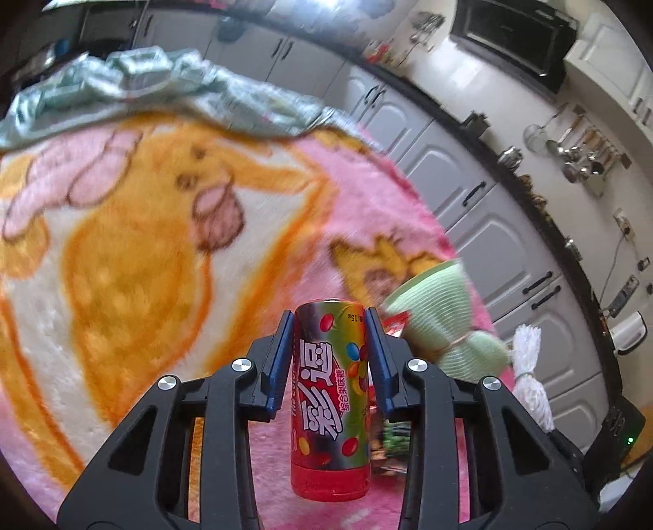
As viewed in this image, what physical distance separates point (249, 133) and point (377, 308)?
274mm

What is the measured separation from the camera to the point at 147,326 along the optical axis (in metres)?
0.12

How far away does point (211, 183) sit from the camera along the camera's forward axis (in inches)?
8.48

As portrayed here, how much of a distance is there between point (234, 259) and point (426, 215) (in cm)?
36.4

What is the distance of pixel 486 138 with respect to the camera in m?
1.14

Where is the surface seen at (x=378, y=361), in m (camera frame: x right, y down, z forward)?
(0.019, 0.037, 0.084)

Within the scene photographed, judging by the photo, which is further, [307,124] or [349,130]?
[349,130]

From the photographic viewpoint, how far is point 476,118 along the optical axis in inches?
40.79

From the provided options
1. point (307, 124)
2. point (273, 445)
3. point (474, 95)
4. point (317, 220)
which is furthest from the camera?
point (474, 95)

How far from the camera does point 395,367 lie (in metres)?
0.08

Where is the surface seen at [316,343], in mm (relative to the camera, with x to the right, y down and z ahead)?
(-4, 34, 97)

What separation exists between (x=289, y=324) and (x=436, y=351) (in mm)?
155

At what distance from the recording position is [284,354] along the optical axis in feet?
0.30

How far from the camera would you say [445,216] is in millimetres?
899

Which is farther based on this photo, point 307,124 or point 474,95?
point 474,95

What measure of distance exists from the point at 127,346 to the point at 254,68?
1526 millimetres

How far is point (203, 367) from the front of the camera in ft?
0.41
